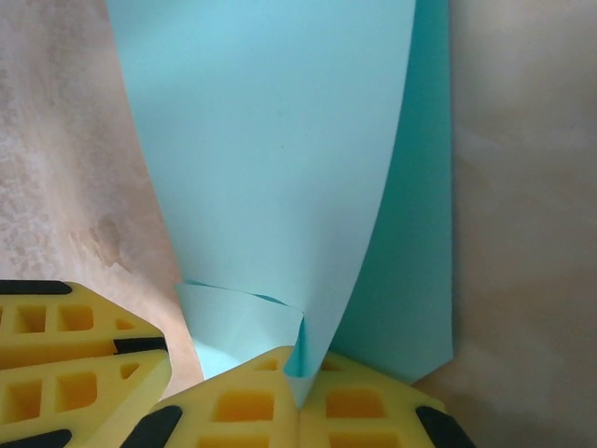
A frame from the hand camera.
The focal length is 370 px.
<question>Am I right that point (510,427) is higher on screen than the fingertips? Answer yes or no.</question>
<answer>No.</answer>
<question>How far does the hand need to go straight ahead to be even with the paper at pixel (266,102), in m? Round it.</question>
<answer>0.02 meters.</answer>
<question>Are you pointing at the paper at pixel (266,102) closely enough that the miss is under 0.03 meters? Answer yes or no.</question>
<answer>No.</answer>
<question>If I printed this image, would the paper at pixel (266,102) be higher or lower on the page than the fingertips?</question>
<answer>Higher.</answer>
